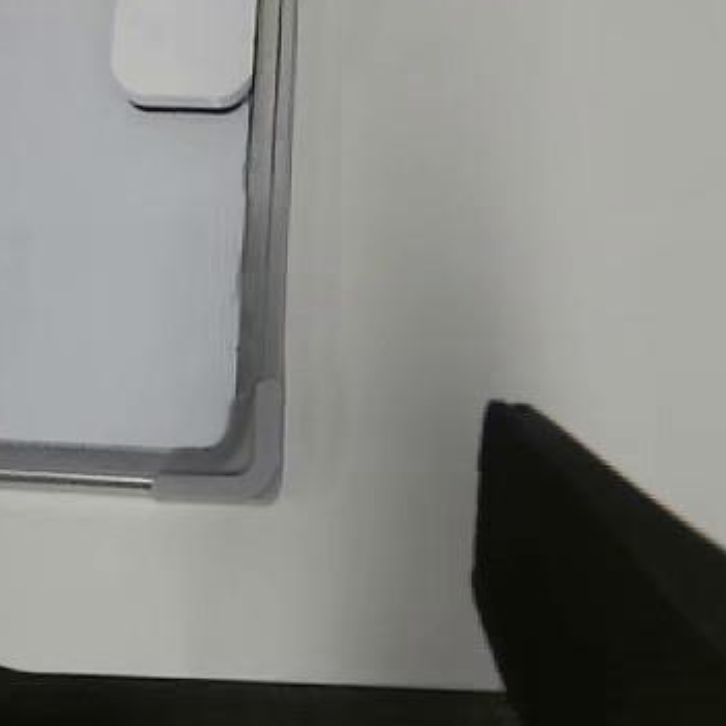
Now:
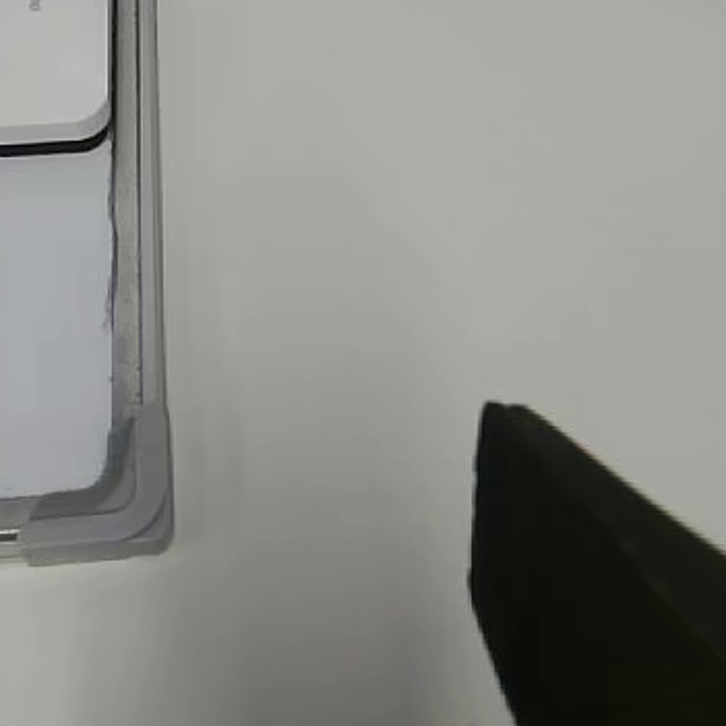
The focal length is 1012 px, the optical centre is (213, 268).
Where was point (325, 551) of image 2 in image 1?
[407, 522]
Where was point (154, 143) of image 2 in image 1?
[287, 113]
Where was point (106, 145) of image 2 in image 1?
[244, 110]
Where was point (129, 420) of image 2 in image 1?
[250, 392]
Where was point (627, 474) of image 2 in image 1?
[681, 486]
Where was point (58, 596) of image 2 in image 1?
[182, 533]
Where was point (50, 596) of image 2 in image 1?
[175, 532]
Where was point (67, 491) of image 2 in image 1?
[192, 448]
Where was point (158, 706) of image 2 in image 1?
[257, 633]
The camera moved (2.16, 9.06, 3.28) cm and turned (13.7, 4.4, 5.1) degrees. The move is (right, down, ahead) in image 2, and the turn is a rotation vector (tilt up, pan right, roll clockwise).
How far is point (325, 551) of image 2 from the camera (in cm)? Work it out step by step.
Same point in image 1: (407, 522)
Lens distortion: small
With the camera's turn undone = (407, 522) rotated by (-13.7, -4.4, -5.1) degrees = (376, 778)
Shift in y = 778 − 551 = 227 px
Pixels from centre = 778 − 268 = 510 px
Depth = (focal length × move down − pixels from centre × move ahead) ÷ shift = (1012 × 9.06 − 510 × 3.28) ÷ 227 = (9168.72 − 1672.8) ÷ 227 = 7495.92 ÷ 227 = 33.0 cm
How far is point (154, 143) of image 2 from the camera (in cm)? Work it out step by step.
Same point in image 1: (287, 113)
Lens distortion: small
With the camera's turn undone = (287, 113) rotated by (-13.7, -4.4, -5.1) degrees = (205, 354)
Shift in y = 354 − 143 = 211 px
Pixels from centre = 354 − 268 = 86 px
Depth = (focal length × move down − pixels from centre × move ahead) ÷ shift = (1012 × 9.06 − 86 × 3.28) ÷ 211 = (9168.72 − 282.08) ÷ 211 = 8886.64 ÷ 211 = 42.1 cm
